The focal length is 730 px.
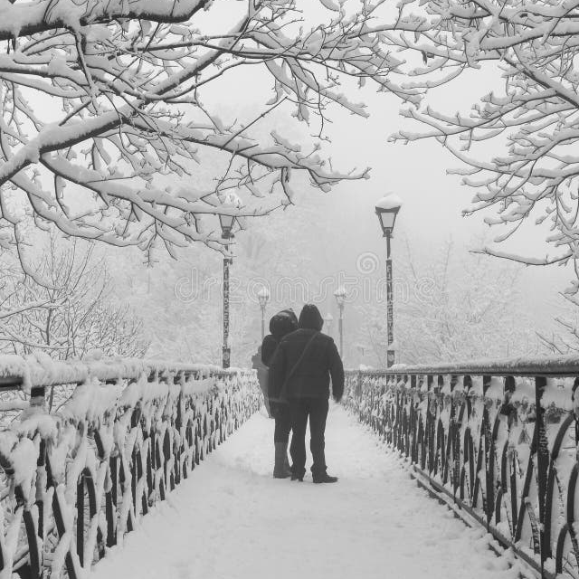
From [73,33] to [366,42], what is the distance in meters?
2.42

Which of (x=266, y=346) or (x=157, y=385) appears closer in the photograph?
(x=157, y=385)

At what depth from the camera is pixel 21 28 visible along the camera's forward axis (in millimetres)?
4776

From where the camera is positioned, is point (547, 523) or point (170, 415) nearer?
point (547, 523)

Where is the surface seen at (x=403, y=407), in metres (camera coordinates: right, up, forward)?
(1.32, -1.37, 8.43)

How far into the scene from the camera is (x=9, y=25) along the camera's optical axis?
15.6ft

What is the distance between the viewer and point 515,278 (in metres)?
35.6

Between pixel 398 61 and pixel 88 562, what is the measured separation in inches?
177

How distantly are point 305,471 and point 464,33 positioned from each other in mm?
4630

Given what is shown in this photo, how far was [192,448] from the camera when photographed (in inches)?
282

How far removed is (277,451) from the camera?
7.72 meters

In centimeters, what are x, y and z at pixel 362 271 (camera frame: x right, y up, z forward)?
(657, 159, 6525)

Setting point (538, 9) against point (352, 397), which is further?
point (352, 397)

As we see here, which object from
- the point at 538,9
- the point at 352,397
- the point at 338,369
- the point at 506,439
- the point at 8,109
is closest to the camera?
the point at 506,439

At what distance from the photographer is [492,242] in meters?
5.76

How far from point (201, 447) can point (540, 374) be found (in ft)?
17.5

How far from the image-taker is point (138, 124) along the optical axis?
5.87 meters

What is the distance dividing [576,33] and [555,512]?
3.40 m

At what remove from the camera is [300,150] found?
21.5ft

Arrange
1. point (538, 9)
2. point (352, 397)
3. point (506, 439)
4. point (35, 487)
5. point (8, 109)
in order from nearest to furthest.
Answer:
point (35, 487) < point (506, 439) < point (538, 9) < point (8, 109) < point (352, 397)

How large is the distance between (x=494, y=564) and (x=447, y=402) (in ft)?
6.12

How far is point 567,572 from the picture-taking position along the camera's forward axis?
3091mm

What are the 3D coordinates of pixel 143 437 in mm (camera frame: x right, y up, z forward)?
(-949, -962, 4775)
